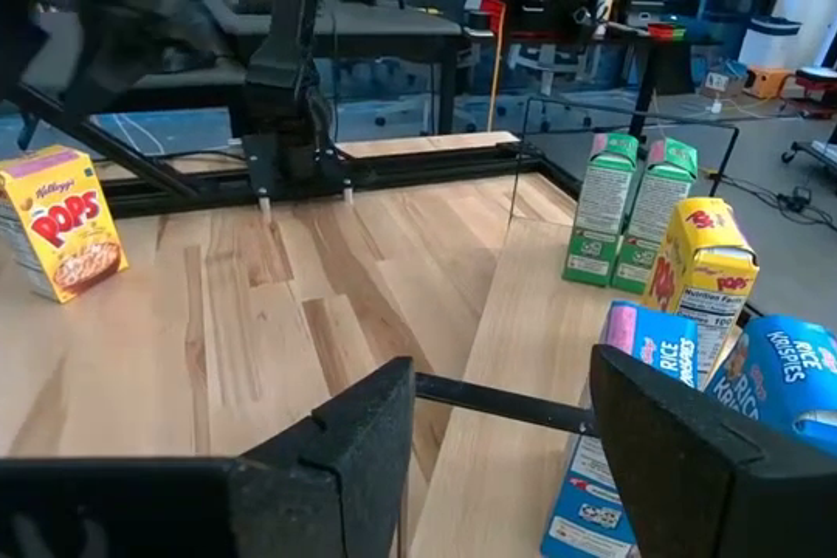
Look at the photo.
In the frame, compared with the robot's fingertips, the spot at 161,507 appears lower.
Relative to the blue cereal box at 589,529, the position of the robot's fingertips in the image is higher.
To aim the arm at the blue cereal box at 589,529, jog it 5 cm to the right and 14 cm down.
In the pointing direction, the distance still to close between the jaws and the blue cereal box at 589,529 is 9 cm.
